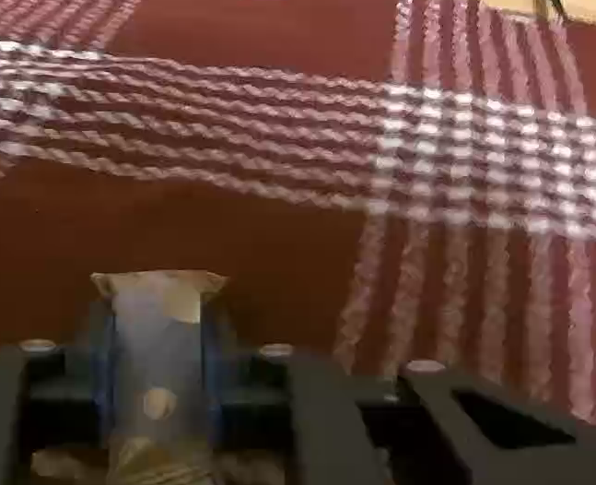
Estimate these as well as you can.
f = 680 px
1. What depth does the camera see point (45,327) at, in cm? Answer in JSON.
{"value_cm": 16.8}
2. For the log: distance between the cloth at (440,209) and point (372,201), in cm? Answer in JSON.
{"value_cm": 2.2}
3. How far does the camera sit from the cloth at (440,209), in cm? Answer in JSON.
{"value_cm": 21.3}
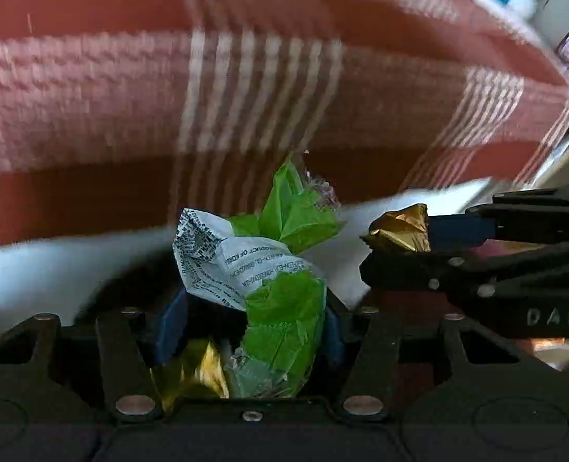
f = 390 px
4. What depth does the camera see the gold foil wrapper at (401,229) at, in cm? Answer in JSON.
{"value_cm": 18.9}
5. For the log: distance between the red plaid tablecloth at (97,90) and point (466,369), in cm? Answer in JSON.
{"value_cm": 18.2}
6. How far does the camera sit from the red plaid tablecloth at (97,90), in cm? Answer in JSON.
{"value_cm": 16.1}
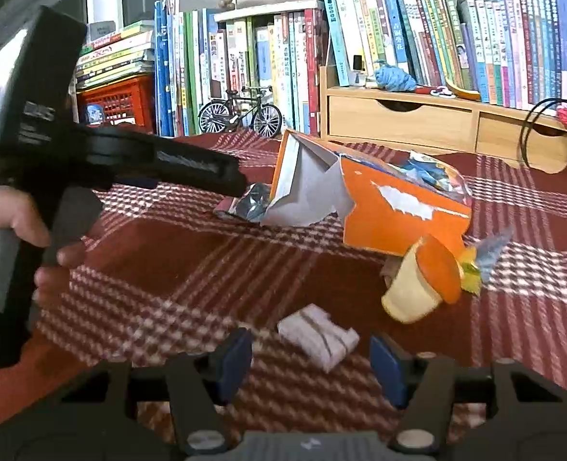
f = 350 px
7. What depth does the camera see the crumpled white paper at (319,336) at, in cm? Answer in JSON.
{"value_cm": 18.8}
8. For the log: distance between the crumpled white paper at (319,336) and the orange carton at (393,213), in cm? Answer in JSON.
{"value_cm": 8.9}
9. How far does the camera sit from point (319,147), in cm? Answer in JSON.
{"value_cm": 24.7}
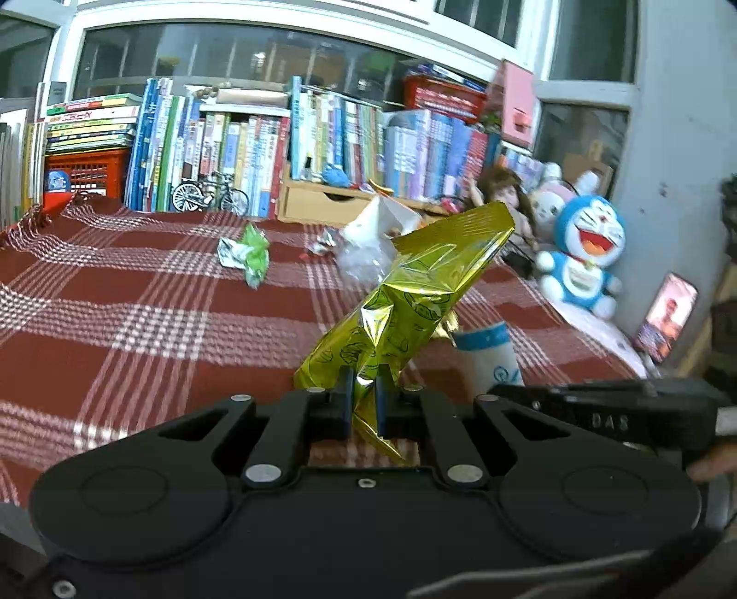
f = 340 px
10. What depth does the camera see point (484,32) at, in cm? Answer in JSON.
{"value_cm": 79.7}
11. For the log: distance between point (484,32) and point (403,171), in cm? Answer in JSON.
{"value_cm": 58.9}
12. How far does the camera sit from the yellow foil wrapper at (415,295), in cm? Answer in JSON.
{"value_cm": 14.0}
